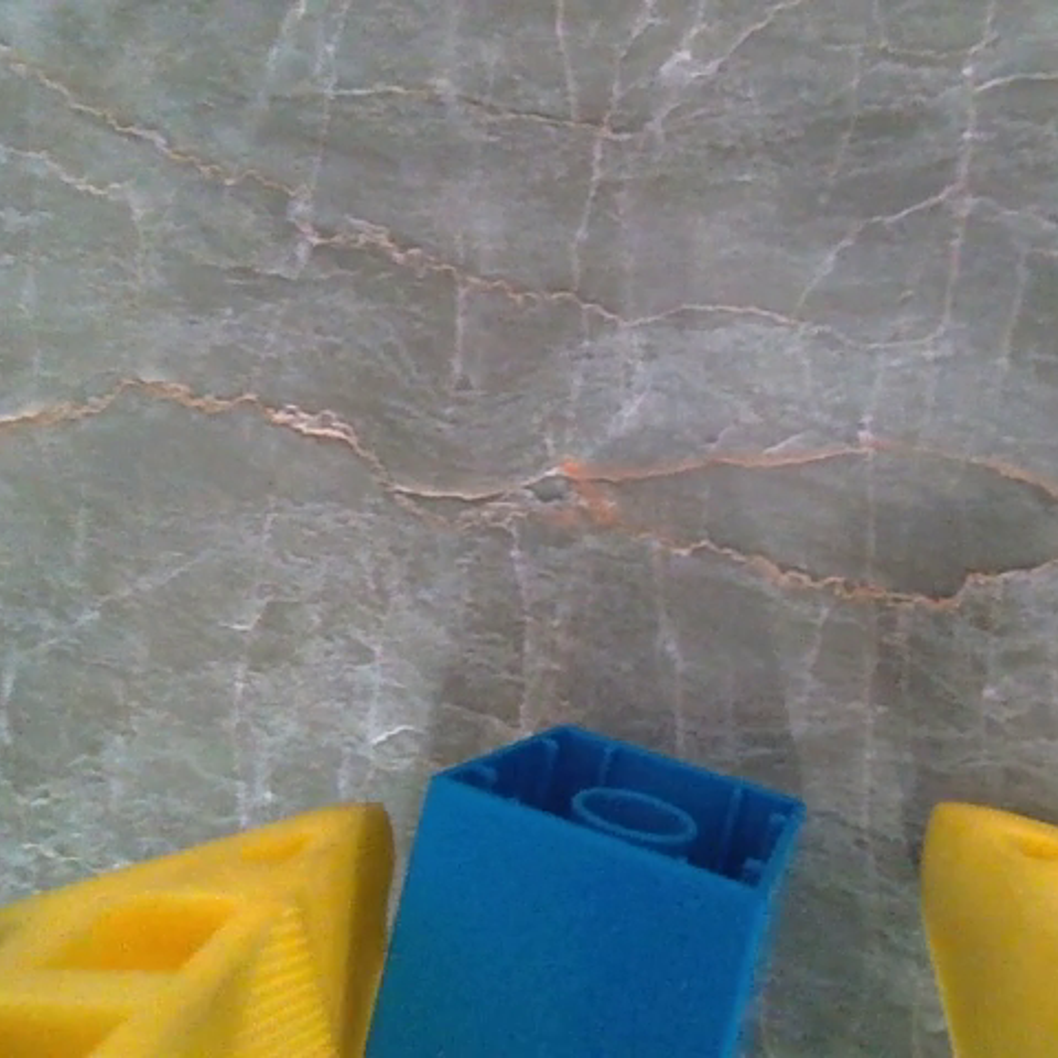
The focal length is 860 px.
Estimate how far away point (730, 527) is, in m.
0.104
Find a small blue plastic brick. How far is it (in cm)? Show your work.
Location: (591, 891)
Opposite edges: (406, 876), (762, 962)
Apparent size = √((762 − 406)² + (962 − 876)²) = 366 px
Real size ≈ 3.2 cm
Depth = focal length × real size ÷ apparent size = 860 × 3.2 ÷ 366 = 7.5 cm
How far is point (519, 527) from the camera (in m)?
0.111
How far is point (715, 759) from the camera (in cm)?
10.2
